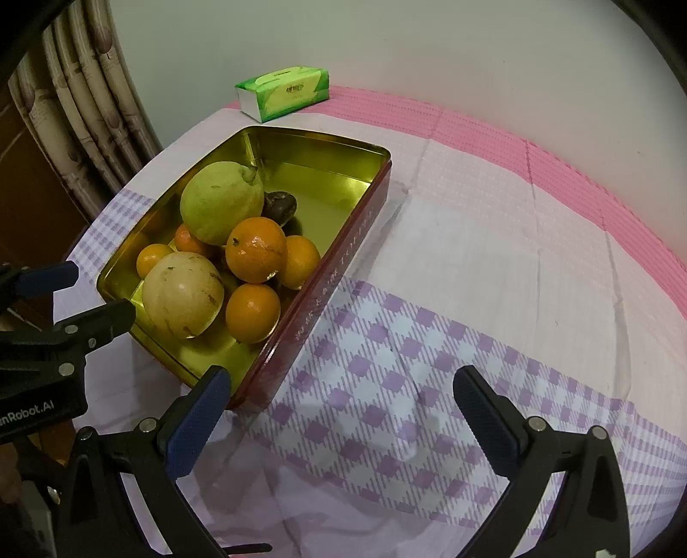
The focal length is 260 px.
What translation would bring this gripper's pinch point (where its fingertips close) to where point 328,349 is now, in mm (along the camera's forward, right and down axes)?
(43, -10, 2)

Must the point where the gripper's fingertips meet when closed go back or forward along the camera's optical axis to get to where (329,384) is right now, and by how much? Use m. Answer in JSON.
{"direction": "forward", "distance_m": 0.032}

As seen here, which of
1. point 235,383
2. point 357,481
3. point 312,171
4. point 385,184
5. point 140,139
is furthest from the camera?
point 140,139

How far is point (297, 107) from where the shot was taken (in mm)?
343

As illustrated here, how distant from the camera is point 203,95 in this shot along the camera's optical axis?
0.514 m

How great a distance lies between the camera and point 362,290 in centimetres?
19.3

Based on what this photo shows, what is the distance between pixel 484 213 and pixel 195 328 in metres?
0.275

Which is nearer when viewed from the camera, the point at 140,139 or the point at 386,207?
the point at 386,207

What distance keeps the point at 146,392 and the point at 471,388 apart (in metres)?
0.218

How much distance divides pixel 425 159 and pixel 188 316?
0.288 metres

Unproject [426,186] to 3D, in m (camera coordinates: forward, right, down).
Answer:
(0.249, 0.087, -0.109)

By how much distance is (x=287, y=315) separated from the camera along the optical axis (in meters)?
0.136

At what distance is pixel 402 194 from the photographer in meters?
0.242

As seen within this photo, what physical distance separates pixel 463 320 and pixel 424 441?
0.090m

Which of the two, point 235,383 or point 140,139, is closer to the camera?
point 235,383

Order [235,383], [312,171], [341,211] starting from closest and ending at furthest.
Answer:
[235,383], [341,211], [312,171]

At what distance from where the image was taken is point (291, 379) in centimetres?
16.3

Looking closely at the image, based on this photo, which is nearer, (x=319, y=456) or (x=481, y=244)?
(x=319, y=456)

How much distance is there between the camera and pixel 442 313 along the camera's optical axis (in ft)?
0.599

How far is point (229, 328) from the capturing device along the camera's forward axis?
15.9 cm

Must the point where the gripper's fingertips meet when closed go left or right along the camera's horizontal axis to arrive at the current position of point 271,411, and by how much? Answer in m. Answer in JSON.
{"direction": "left", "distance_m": 0.046}

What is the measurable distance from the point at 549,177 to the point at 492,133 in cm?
11.8

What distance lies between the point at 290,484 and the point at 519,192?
364 millimetres

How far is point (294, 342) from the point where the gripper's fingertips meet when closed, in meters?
0.039

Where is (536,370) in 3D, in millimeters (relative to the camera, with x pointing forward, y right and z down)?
(157, 150, 62)

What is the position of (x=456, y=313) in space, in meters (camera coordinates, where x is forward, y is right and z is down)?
(0.182, 0.085, 0.016)

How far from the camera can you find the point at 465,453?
0.135 metres
